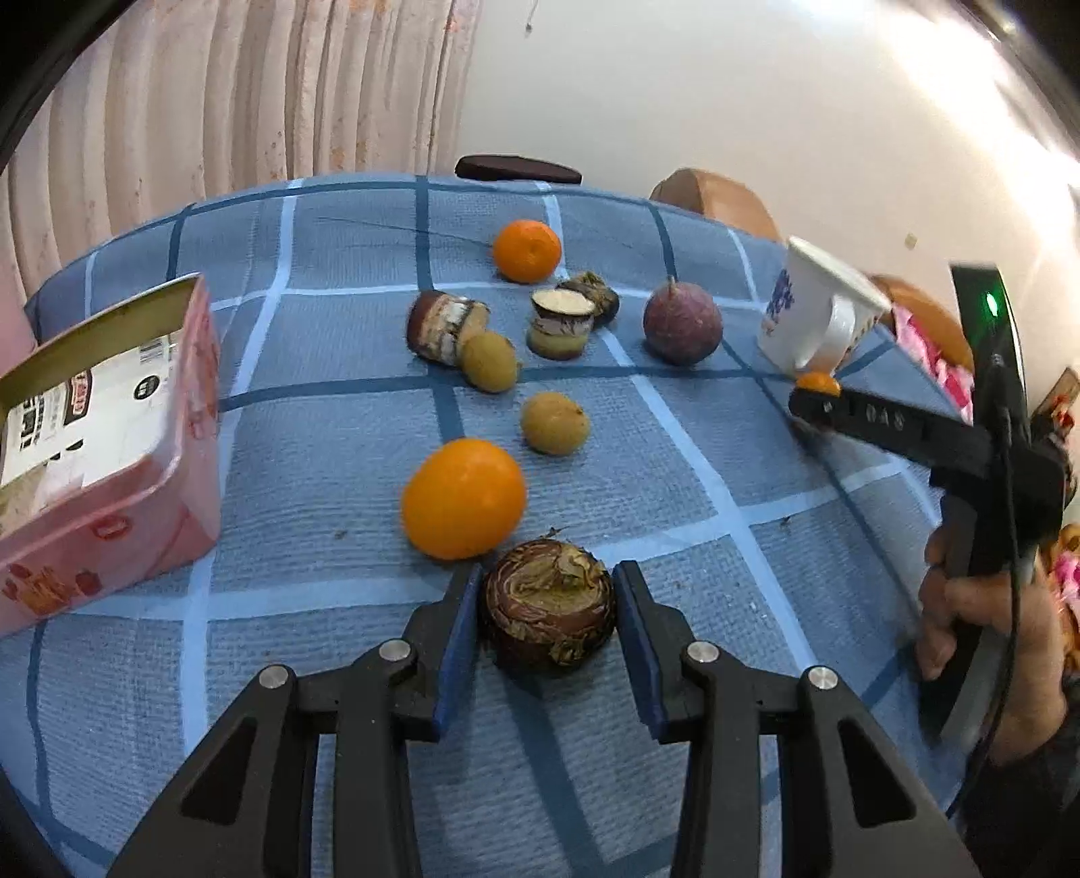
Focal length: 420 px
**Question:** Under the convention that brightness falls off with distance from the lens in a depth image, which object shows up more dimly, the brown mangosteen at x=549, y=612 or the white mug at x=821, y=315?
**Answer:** the white mug

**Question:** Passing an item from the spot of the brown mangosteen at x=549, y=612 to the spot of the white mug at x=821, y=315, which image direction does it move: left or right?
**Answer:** right

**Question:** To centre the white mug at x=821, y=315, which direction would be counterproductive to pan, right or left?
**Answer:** left

